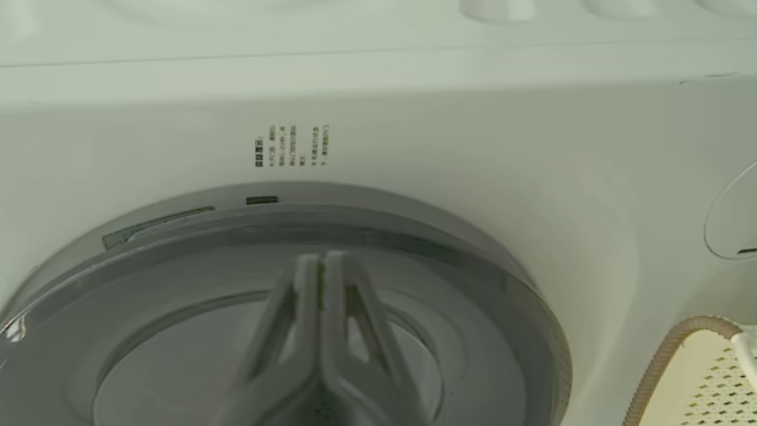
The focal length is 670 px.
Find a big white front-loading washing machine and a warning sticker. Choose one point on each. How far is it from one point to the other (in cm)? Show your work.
Big white front-loading washing machine: pixel (14, 145), depth ≈ 37.8 cm
Warning sticker: pixel (292, 145), depth ≈ 39.1 cm
Offset in the image plane ≈ 15.6 cm
Depth offset = 39.1 − 37.8 = 1.3 cm
Total distance = √(offset in the image plane² + depth offset²) = √(15.6² + 1.3²) = 15.7 cm
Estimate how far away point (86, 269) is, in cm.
39.3
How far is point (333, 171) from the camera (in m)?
0.40
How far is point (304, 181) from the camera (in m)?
0.40
